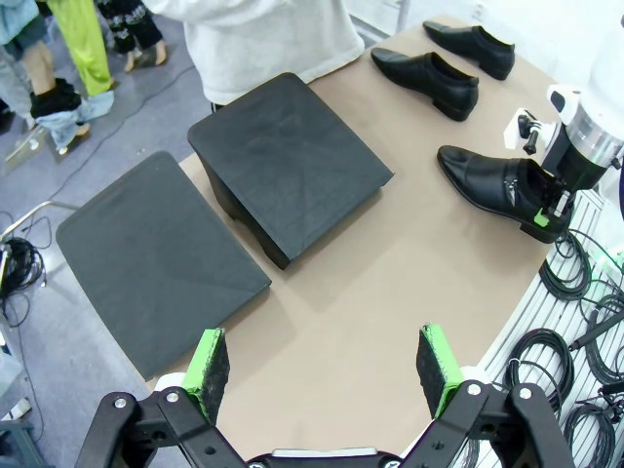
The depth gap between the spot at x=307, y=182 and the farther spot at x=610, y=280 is 15.8 cm.
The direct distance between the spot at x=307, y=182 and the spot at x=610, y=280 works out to 80.5 cm.
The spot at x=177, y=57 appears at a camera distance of 212.4 cm.
